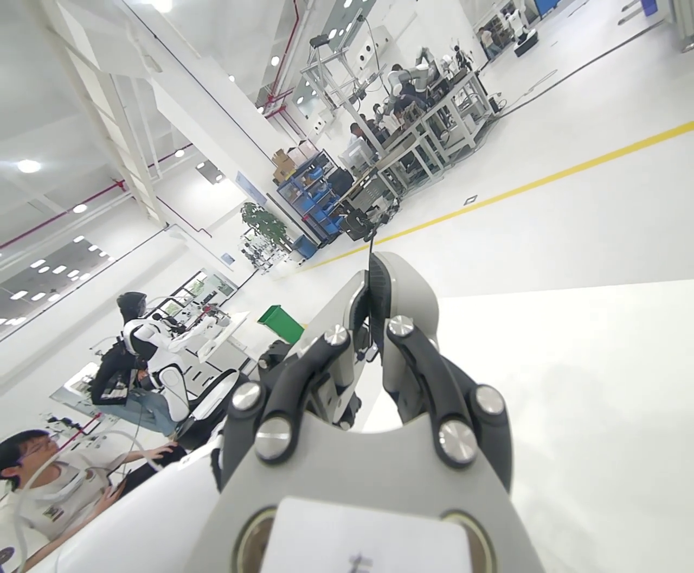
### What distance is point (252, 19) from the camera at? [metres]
About 5.028 metres.

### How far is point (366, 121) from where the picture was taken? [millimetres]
4162 millimetres or so.

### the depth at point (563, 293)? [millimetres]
About 378 millimetres from the camera.

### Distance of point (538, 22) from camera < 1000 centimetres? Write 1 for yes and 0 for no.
1

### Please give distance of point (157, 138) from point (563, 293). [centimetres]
Best guess: 825.2 centimetres.

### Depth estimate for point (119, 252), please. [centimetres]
Somewhere near 630.0 centimetres.

